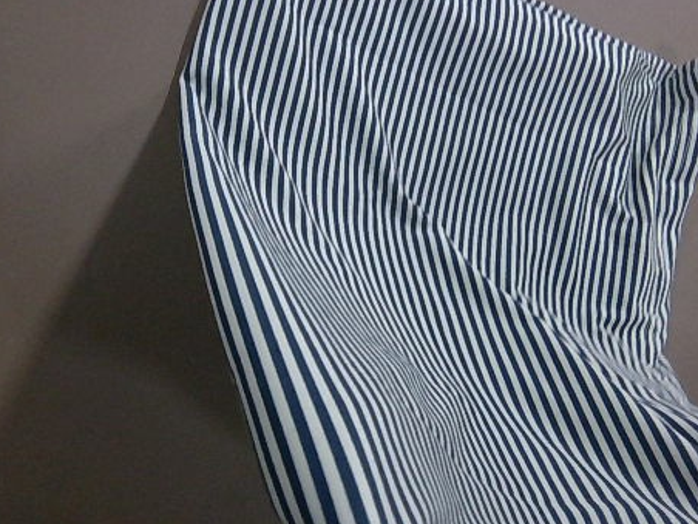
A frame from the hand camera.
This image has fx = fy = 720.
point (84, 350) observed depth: 14.0 inches
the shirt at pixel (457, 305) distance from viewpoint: 17.5 inches
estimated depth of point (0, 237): 13.6 inches
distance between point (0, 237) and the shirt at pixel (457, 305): 10.2 inches
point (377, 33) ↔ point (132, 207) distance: 7.0 inches
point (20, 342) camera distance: 13.6 inches
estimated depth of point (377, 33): 16.7 inches
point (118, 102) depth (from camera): 14.5 inches
